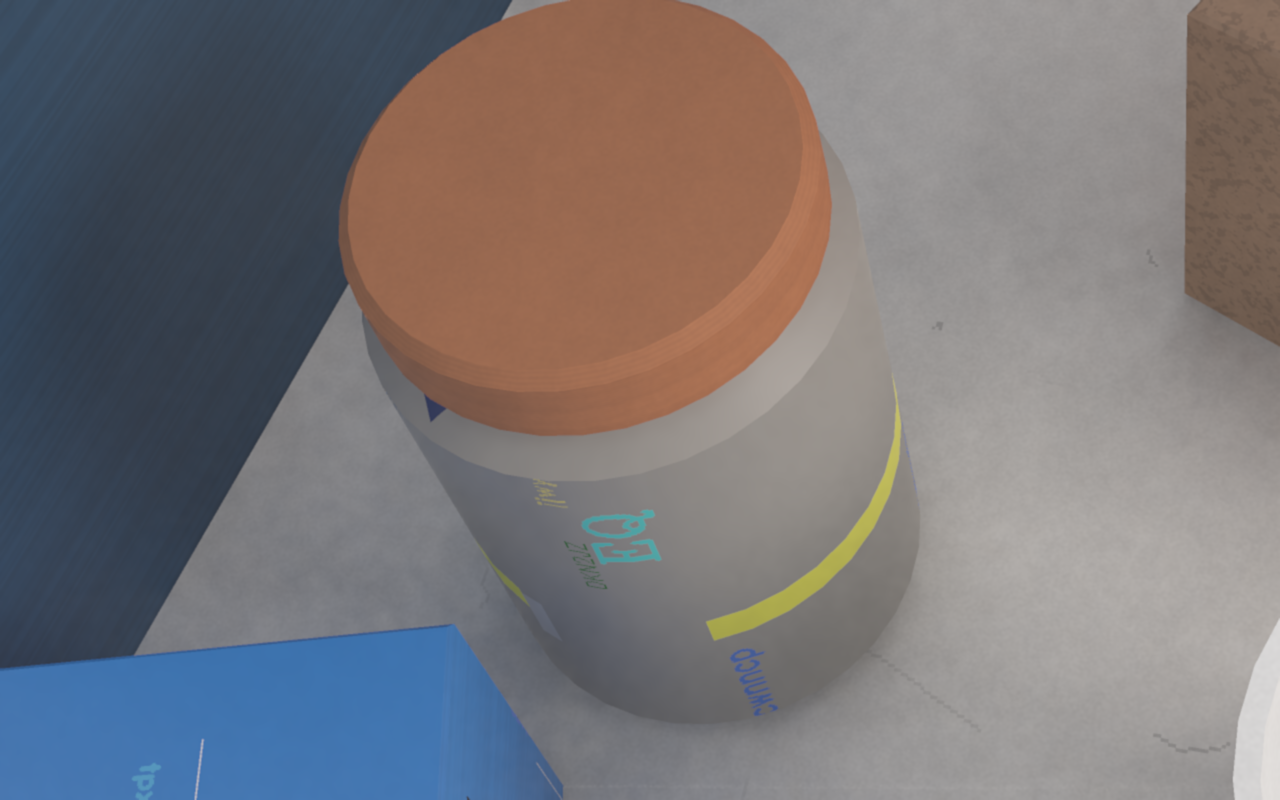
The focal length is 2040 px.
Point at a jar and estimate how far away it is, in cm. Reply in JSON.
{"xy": [641, 351], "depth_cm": 25.5}
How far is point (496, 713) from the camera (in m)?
0.308
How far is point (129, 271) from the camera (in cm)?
34.8
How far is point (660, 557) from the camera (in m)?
0.289
